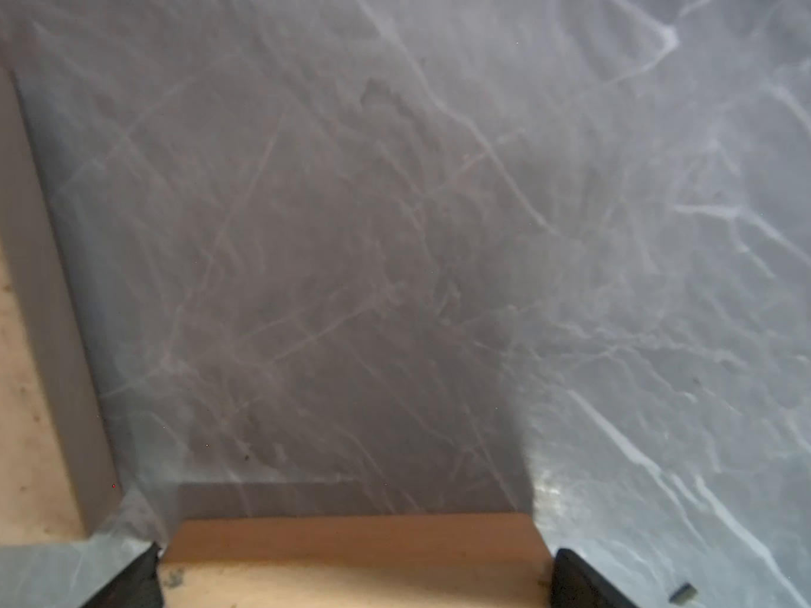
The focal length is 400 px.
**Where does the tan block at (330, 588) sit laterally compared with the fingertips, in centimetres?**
Left 0.7 centimetres

